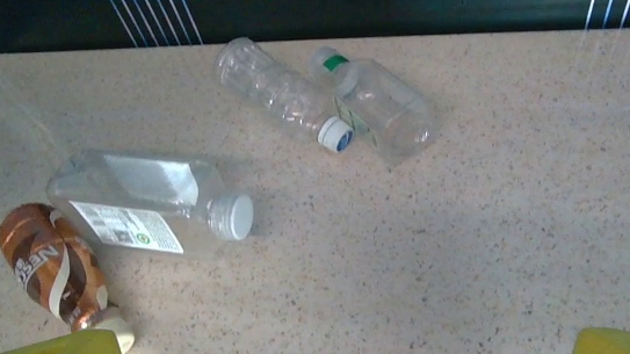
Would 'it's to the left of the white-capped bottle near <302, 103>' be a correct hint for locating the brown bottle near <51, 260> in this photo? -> Yes.
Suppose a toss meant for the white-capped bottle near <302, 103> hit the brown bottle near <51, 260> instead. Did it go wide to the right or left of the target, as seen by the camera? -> Left.
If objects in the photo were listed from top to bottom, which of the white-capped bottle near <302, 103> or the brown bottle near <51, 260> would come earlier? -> The white-capped bottle.
